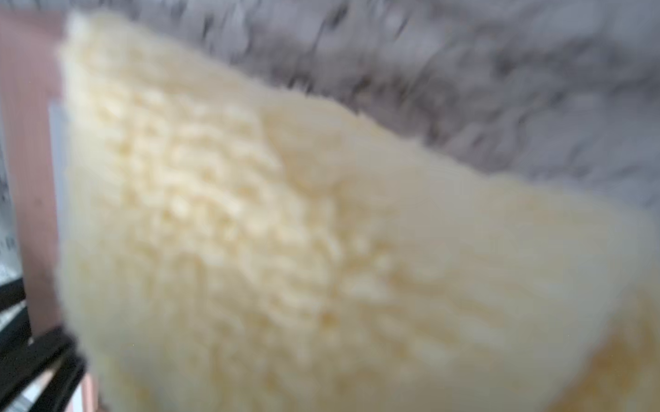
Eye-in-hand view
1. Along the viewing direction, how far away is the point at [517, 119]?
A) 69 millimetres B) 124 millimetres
A) 69 millimetres
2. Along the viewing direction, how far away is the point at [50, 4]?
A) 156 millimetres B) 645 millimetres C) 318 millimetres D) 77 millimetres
D) 77 millimetres
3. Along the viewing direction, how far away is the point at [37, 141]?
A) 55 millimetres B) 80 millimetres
B) 80 millimetres
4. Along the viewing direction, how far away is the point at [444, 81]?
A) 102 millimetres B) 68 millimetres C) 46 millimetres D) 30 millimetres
B) 68 millimetres
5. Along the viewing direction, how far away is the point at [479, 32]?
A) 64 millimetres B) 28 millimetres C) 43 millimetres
A) 64 millimetres
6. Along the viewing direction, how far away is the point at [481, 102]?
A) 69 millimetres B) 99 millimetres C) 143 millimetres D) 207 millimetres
A) 69 millimetres
